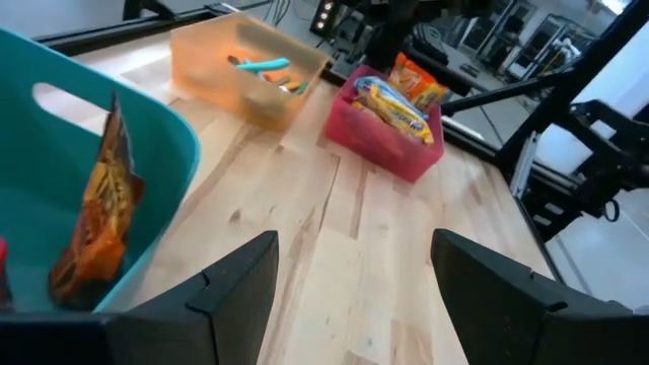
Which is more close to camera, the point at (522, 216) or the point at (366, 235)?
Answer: the point at (366, 235)
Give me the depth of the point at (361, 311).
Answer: 11.7 inches
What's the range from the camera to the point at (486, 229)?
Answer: 20.1 inches
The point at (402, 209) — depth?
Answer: 17.8 inches
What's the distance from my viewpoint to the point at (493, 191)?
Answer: 25.2 inches
